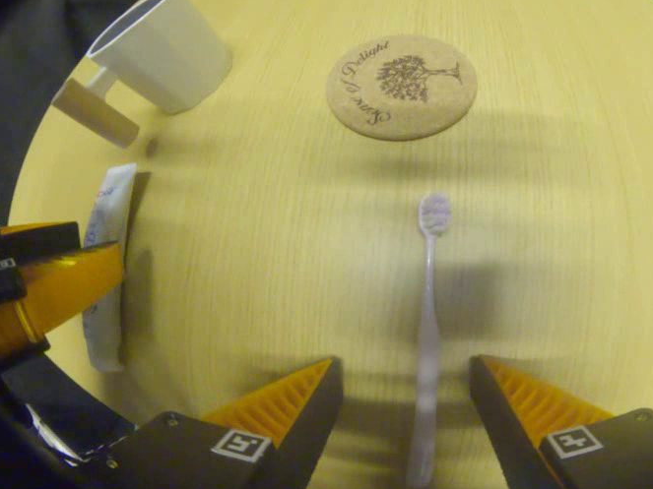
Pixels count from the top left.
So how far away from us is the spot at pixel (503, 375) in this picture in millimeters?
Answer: The depth is 109 mm.
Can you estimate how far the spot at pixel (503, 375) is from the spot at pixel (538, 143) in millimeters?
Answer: approx 138 mm
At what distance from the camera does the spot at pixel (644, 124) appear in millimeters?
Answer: The camera is 109 mm from the spot at pixel (644, 124).
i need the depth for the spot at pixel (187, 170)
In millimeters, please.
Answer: Looks like 194 mm.
